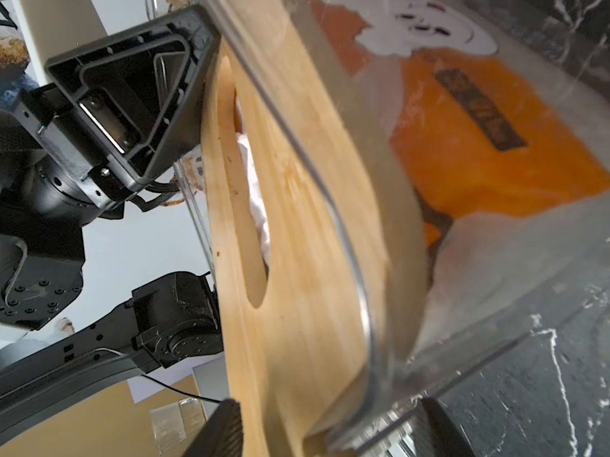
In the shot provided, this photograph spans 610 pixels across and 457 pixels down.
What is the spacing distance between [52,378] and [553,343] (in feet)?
1.424

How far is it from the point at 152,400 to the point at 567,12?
0.918 m

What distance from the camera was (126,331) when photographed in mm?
411

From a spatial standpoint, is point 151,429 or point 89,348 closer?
point 89,348

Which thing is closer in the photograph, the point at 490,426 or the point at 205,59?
the point at 205,59

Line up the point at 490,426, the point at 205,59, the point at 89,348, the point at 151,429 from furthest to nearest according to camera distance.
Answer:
the point at 151,429 > the point at 89,348 > the point at 490,426 > the point at 205,59

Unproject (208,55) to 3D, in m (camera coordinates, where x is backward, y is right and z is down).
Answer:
(-0.140, -0.036, -0.061)

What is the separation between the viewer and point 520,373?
0.543 ft

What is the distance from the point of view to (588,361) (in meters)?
0.135

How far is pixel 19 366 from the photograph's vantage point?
1.301ft

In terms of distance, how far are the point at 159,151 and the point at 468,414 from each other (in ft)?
0.665

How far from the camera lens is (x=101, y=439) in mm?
814

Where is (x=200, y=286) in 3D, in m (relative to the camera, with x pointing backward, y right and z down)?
(-0.460, -0.122, 0.062)

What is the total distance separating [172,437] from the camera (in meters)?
0.792

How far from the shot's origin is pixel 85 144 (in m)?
0.199

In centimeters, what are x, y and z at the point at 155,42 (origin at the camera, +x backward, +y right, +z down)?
(-15.6, -6.2, -7.2)

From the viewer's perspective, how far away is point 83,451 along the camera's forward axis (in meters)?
0.804

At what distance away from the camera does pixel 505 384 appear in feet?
0.574

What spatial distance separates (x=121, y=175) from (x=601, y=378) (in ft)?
0.736

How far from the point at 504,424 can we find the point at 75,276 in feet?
1.009

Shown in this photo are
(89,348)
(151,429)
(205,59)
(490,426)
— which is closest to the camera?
(205,59)

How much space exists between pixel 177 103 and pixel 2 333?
275mm
